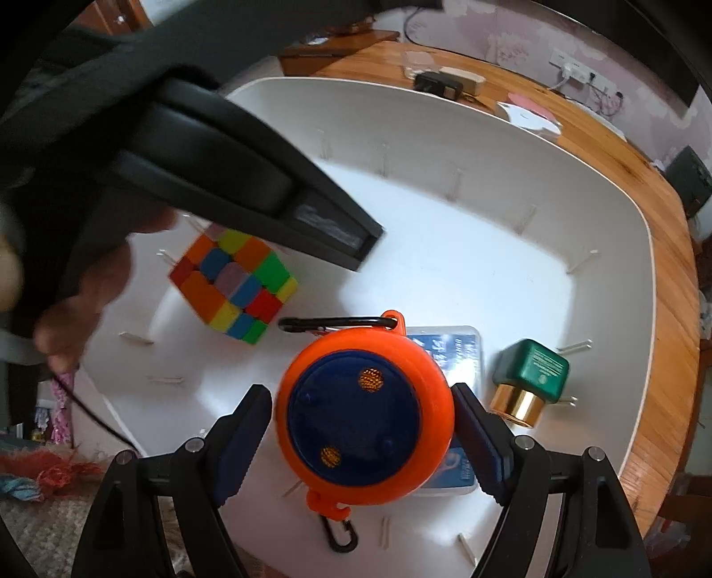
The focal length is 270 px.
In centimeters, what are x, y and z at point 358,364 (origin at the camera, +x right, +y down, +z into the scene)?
(0.0, 1.7, 9.2)

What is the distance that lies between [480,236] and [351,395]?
0.500 feet

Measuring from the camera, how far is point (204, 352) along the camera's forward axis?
173mm

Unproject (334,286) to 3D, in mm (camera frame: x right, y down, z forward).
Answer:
(-17, -18, 179)

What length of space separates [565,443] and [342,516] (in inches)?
4.57

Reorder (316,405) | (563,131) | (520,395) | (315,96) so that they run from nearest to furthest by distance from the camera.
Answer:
(316,405)
(520,395)
(315,96)
(563,131)

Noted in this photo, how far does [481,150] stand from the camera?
0.450 feet

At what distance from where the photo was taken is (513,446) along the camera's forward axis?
2.64 inches

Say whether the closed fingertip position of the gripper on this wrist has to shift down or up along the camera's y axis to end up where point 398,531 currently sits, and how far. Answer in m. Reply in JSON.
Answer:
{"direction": "down", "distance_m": 0.096}

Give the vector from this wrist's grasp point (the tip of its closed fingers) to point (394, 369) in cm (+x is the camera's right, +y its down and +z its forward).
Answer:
(1.0, -1.8, -3.9)

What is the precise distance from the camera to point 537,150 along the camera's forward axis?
0.113m

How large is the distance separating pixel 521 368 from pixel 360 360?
0.284ft

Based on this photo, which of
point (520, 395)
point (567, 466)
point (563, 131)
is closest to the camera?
point (567, 466)

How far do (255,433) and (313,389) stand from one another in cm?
2.8

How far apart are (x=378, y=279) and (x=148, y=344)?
7.55 inches

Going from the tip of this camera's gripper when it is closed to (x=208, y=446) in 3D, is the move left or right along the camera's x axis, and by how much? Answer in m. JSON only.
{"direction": "left", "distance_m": 0.047}

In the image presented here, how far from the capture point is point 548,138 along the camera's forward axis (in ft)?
0.679

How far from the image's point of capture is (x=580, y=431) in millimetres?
95

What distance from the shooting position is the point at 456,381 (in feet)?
0.402

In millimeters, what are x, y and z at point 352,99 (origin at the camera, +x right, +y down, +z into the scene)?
(-5, -147, 145)

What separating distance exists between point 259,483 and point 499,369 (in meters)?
0.163

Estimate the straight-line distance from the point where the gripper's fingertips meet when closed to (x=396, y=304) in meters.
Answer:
0.064

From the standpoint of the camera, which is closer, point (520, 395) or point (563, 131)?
point (520, 395)

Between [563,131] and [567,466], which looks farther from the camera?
[563,131]

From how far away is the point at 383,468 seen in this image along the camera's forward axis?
0.085 m

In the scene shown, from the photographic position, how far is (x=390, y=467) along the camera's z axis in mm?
84

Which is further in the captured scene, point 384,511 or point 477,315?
point 477,315
